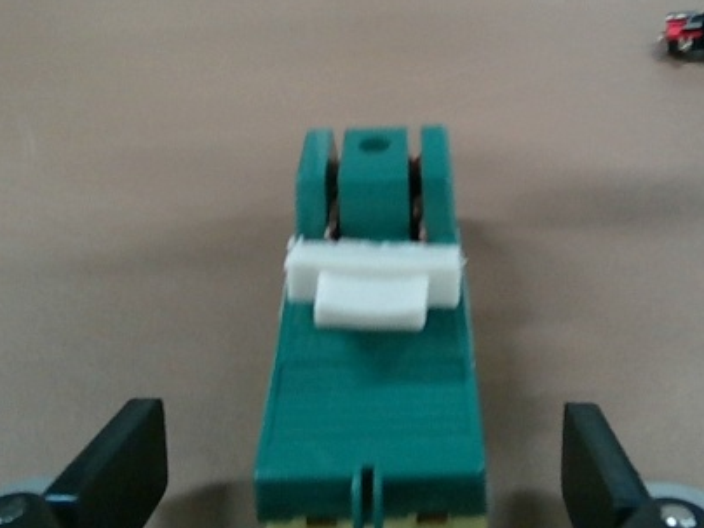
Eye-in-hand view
<question>What's the camera depth reading for the switch near (372,413)? A rough figure will do. Write numbers in words.</question>
<answer>thirteen centimetres</answer>
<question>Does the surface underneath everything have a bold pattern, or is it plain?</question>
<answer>It's a plain brownish surface with some soft shadows on it.</answer>
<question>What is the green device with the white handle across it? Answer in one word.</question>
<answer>Switch</answer>
<question>The switch near (372,413): how far above or below the gripper axis, as the wrist camera sees it? A rough figure will do. Write numbers in words.</question>
<answer>two centimetres up</answer>
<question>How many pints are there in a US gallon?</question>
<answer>There are eight US pints in a US gallon.</answer>
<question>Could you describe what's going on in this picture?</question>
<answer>A green electrical device with a white plastic handle sits on a plain brownish surface, between two black gripper fingers at the bottom corners. A small red and black object is partly visible in the top right corner.</answer>
